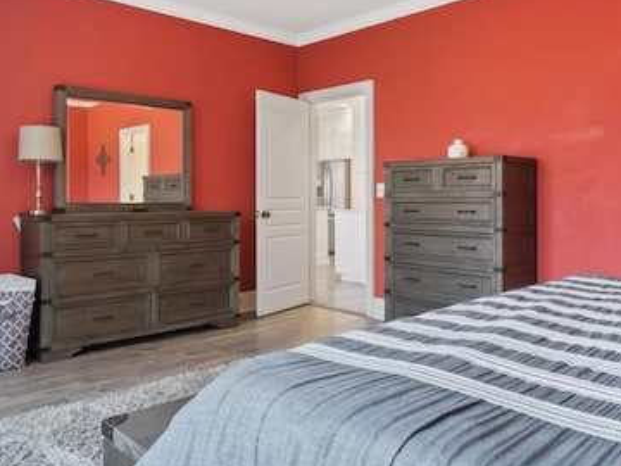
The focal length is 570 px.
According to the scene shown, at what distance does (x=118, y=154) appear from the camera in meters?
4.32

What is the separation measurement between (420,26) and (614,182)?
1959mm

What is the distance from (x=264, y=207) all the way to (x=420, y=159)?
147 centimetres

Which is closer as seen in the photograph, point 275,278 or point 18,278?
point 18,278

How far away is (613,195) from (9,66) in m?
4.03

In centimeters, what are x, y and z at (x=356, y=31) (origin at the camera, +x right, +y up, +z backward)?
(41, 180, -493)

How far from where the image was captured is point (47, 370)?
3.49 metres

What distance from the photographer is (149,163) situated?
4490mm

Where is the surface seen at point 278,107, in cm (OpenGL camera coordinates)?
(-28, 114, -505)

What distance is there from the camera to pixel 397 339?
132 cm

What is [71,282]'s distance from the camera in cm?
373

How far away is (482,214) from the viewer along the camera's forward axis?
3.62m

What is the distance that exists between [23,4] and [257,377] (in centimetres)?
376

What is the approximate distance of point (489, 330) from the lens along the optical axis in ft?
4.56

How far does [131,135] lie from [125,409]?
7.63 ft

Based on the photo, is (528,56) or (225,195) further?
(225,195)

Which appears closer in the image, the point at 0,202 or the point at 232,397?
the point at 232,397

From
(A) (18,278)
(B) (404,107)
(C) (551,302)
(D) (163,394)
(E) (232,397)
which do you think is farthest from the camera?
(B) (404,107)

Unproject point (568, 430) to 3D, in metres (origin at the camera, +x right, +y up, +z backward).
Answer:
(0.38, -0.29, -0.84)

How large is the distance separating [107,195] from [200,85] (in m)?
1.25

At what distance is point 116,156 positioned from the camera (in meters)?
4.32

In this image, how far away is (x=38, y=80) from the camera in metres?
3.93

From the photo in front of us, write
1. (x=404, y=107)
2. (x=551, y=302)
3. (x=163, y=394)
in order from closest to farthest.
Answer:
(x=551, y=302), (x=163, y=394), (x=404, y=107)
